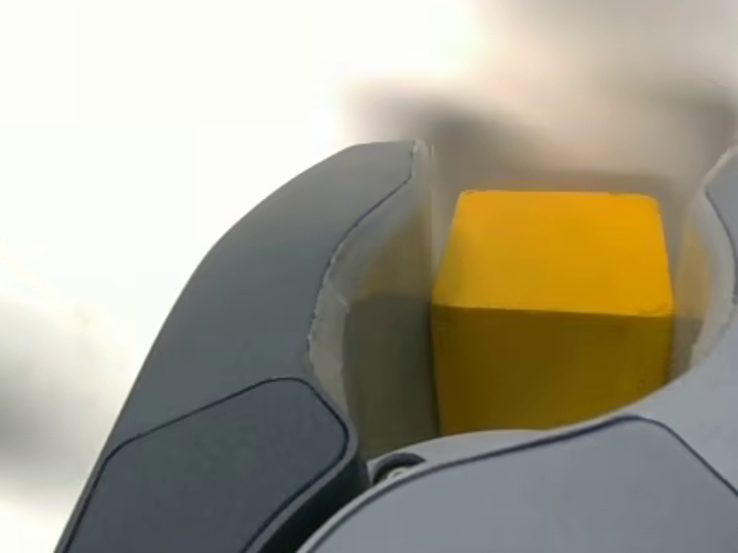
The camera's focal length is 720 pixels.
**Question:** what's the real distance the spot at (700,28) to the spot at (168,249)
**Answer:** 6.0 inches

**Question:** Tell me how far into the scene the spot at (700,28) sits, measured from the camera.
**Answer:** 5.6 inches

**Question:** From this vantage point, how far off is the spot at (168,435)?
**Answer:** 2.9 inches

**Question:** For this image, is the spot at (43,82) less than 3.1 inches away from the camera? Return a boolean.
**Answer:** false

